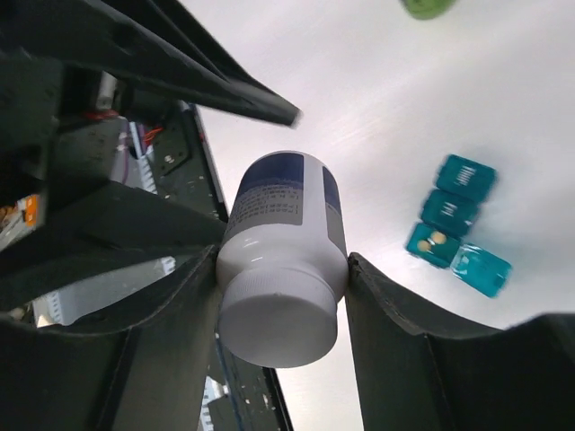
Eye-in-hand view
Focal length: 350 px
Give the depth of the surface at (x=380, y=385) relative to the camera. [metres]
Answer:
About 0.087 m from the camera.
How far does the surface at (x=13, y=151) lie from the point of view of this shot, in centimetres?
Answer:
The surface at (x=13, y=151) sits about 12.1 cm away.
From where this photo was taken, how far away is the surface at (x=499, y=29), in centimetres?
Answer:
Somewhere near 27.7 cm.
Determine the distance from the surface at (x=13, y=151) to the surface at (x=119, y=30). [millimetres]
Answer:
I get 59 mm.
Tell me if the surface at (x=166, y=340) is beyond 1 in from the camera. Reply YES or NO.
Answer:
YES
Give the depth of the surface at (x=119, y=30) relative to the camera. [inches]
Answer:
The depth is 4.0 in.
